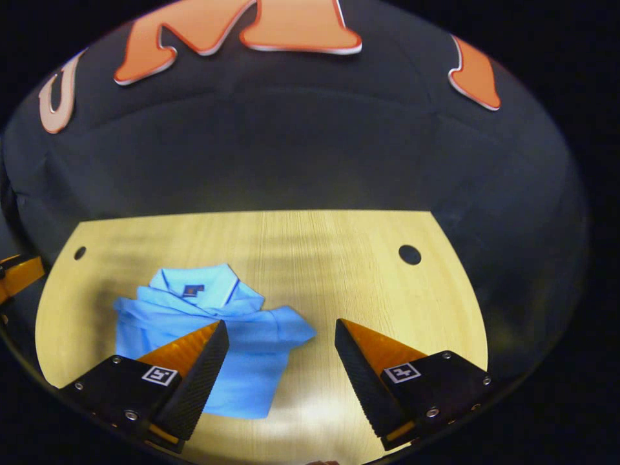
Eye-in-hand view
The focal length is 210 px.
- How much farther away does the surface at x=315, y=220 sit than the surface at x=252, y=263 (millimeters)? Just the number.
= 107
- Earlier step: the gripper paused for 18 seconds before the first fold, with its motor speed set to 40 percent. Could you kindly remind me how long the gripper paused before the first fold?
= It paused for 18 seconds before the first fold.
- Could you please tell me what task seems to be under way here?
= It looks like a shirt is being folded on a table.
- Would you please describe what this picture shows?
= A wide-angle view shows a blue collared shirt lying on a light wooden table, with a gripper's two black and orange fingers in front and a dark backdrop with orange letters behind.
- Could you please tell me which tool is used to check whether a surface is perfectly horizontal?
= A spirit level
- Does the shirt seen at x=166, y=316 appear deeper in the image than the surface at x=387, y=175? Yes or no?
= no
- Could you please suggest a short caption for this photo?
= Gripper over a partly folded garment
